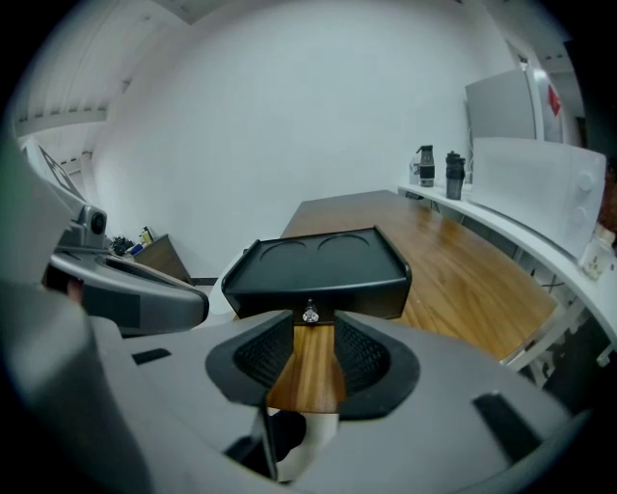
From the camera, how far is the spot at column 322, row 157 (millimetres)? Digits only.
822
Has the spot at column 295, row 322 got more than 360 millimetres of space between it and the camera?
nope
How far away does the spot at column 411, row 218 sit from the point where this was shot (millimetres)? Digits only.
429
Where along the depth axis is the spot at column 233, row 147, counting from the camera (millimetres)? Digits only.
819
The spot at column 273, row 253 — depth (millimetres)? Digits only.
246
